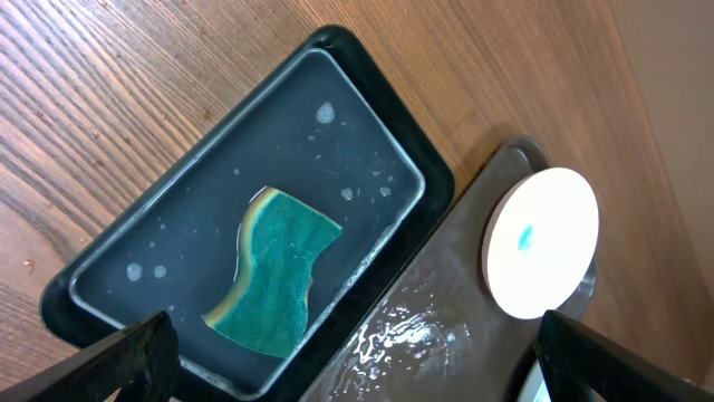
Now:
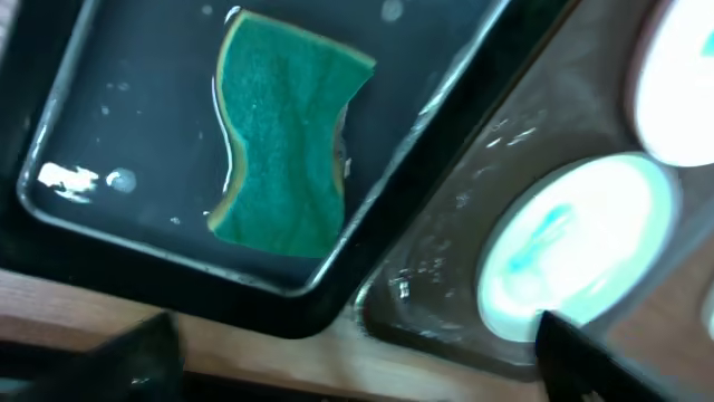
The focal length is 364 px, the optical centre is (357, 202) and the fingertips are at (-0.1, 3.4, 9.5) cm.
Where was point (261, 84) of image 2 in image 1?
[278, 230]
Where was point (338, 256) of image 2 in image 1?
[292, 360]
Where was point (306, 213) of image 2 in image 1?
[282, 321]
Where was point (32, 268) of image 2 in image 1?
[69, 337]
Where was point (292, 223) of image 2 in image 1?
[272, 327]
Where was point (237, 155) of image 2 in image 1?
[244, 273]
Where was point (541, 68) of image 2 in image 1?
[432, 244]
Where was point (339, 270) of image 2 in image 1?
[291, 374]
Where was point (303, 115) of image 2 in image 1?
[296, 252]
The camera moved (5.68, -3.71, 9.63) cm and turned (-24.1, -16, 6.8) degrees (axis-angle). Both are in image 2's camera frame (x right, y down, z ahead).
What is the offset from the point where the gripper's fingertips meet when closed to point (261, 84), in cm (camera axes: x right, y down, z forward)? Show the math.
In image 1: (278, 230)
Lens distortion: small
With the camera's turn undone = (278, 230) rotated by (24.1, 16, -6.8) degrees = (375, 76)
Shift in x = 375 − 261 = 114 px
Pixels from centre = 375 − 357 = 18 px
Depth = (focal length × move right − pixels from centre × move ahead) ÷ shift = (364 × 5.68 − 18 × 9.63) ÷ 114 = (2067.52 − 173.34) ÷ 114 = 1894.18 ÷ 114 = 16.6 cm
Right of the camera = (x − centre x) × depth ÷ focal length = (261 − 357) × 16.6 ÷ 364 = -4.4 cm
Down from the camera = (y − centre y) × depth ÷ focal length = (84 − 202) × 16.6 ÷ 364 = -5.4 cm
From the fingertips = (right, down, depth) − fingertips = (-4.4, -5.4, 16.6) − (-0.1, 3.4, 9.5) = (-4.3, -8.8, 7.1) cm
Between the fingers? no
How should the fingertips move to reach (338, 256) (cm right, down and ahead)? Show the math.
In image 1: (292, 360)
Lens distortion: small
With the camera's turn undone = (292, 360) rotated by (24.1, 16, -6.8) degrees = (406, 197)
Shift in x = 406 − 338 = 68 px
Pixels from centre = 406 − 357 = 49 px
Depth = (focal length × move right − pixels from centre × move ahead) ÷ shift = (364 × 5.68 − 49 × 9.63) ÷ 68 = (2067.52 − 471.87) ÷ 68 = 1595.65 ÷ 68 = 23.5 cm
Right of the camera = (x − centre x) × depth ÷ focal length = (338 − 357) × 23.5 ÷ 364 = -1.2 cm
Down from the camera = (y − centre y) × depth ÷ focal length = (256 − 202) × 23.5 ÷ 364 = 3.5 cm
From the fingertips = (right, down, depth) − fingertips = (-1.2, 3.5, 23.5) − (-0.1, 3.4, 9.5) = (-1.1, 0.1, 14.0) cm
Between the fingers? no
